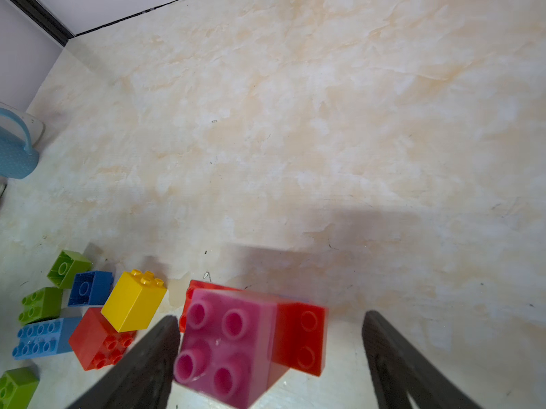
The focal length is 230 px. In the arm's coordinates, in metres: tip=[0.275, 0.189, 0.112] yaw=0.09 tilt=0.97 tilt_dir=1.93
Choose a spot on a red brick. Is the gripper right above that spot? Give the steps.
Red brick: at (302, 340)
Going straight down, the gripper lands at: (272, 327)
Error right in the picture ≈ 0.002 m
Error up in the picture ≈ -0.006 m
Picture right, in the arm's axes = (cos(yaw), sin(yaw)) = (cos(0.09), sin(0.09)) = (0.996, 0.090)
Picture up, in the arm's axes = (-sin(yaw), cos(yaw)) = (-0.090, 0.996)
Move = error right × picture right + error up × picture up = 0.002 × (0.996, 0.090) + (-0.006) × (-0.090, 0.996) = (0.003, -0.006) m
New position = tip + move = (0.275, 0.189) + (0.003, -0.006) = (0.278, 0.183) m
Distance to move = √(0.003² + (-0.006)²) = 0.007 m
Lined up (within 0.02 m)? 0.007 < 0.02, so yes
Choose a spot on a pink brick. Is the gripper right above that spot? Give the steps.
Pink brick: at (225, 340)
Going straight down, the gripper lands at: (272, 327)
Error right in the picture ≈ -0.011 m
Error up in the picture ≈ -0.004 m
Picture right, in the arm's axes = (cos(yaw), sin(yaw)) = (cos(0.09), sin(0.09)) = (0.996, 0.090)
Picture up, in the arm's axes = (-sin(yaw), cos(yaw)) = (-0.090, 0.996)
Move = error right × picture right + error up × picture up = -0.011 × (0.996, 0.090) + (-0.004) × (-0.090, 0.996) = (-0.011, -0.005) m
New position = tip + move = (0.275, 0.189) + (-0.011, -0.005) = (0.264, 0.184) m
Distance to move = √((-0.011)² + (-0.005)²) = 0.012 m
Lined up (within 0.02 m)? 0.012 < 0.02, so yes
